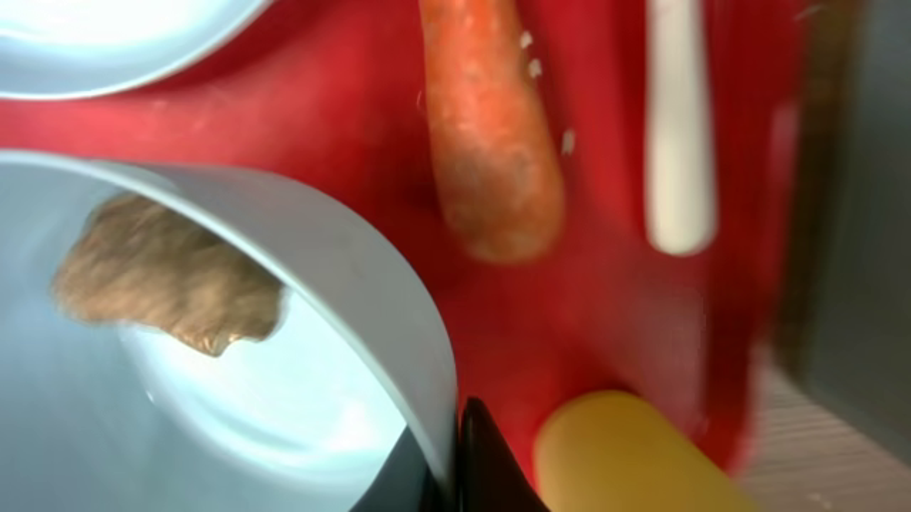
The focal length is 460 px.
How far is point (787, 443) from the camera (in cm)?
21.4
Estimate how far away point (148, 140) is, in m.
0.145
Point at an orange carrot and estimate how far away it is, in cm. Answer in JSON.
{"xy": [490, 128], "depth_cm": 11.9}
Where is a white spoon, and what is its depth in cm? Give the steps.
Position in the image: (678, 128)
Endpoints: (645, 128), (712, 128)
Span in the image = 712 − 645 = 67 px
True span ≈ 2.2 cm
Distance from the camera = focal length × true span / span in the image = 460 × 2.2 / 67 = 15.1 cm
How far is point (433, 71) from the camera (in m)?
0.122
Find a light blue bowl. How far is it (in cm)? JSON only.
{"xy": [285, 413], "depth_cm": 13.5}
